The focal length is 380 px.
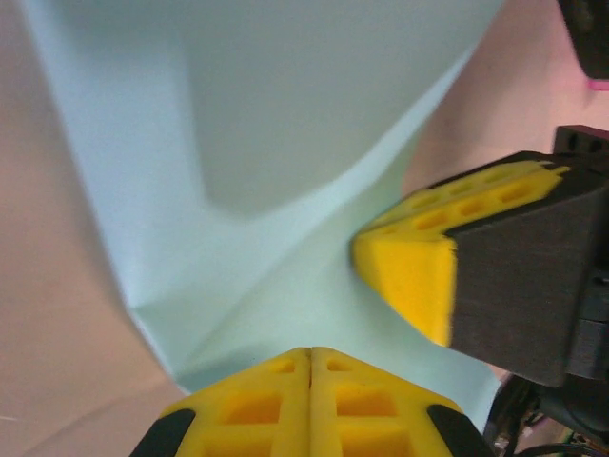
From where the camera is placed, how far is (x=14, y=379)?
0.073 metres

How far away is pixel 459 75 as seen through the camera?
0.481 feet

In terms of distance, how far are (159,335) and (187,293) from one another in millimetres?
12

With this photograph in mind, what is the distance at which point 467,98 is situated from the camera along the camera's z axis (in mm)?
155

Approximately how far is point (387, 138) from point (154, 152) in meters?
0.079

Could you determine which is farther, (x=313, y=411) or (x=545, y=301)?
(x=545, y=301)

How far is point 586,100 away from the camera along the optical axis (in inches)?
10.17

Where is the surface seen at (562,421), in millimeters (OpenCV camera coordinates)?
(231, 173, 332)

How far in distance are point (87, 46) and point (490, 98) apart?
0.162 m

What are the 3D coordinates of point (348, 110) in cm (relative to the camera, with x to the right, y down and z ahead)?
(1.3, -3.5, 11.2)

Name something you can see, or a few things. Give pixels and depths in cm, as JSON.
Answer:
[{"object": "pale sheet", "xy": [285, 143], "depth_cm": 10.0}]

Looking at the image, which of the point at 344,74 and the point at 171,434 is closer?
the point at 171,434

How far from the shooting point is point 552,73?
0.208 metres

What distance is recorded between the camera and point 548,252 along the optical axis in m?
0.093

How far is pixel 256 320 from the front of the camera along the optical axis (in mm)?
110

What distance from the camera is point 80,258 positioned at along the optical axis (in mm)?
75

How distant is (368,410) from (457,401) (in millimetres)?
214

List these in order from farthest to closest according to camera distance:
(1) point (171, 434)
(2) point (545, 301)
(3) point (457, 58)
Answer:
(3) point (457, 58) > (2) point (545, 301) > (1) point (171, 434)
